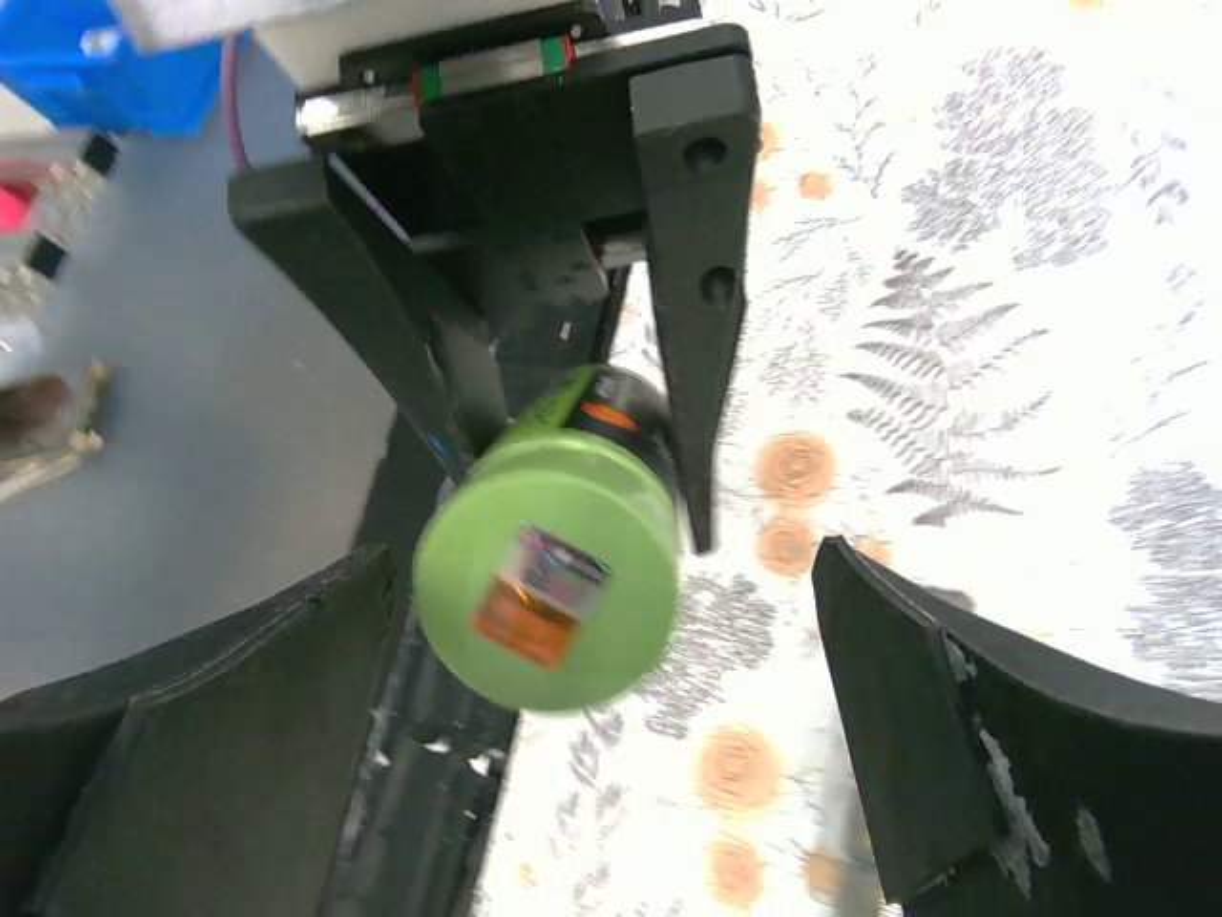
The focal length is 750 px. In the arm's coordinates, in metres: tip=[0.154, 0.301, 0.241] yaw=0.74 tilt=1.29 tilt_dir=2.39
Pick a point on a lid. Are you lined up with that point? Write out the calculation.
Lid: pixel (552, 575)
Going straight down, the gripper lands at: (604, 563)
Gap right in the image ≈ -0.005 m
Gap up in the image ≈ -0.006 m
Image right, in the arm's axes = (cos(yaw), sin(yaw)) = (cos(0.74), sin(0.74)) = (0.738, 0.674)
Image up, in the arm's axes = (-sin(yaw), cos(yaw)) = (-0.674, 0.738)
Move = gap right * image right + gap up * image up = -0.005 * (0.738, 0.674) + (-0.006) * (-0.674, 0.738) = (0.000, -0.008) m
Target = tip + move = (0.154, 0.301) + (0.000, -0.008) = (0.154, 0.293) m
Distance to move = sqrt(0.000^2 + (-0.008)^2) = 0.008 m
Lined up (within 0.02 m)? 0.008 < 0.02, so yes
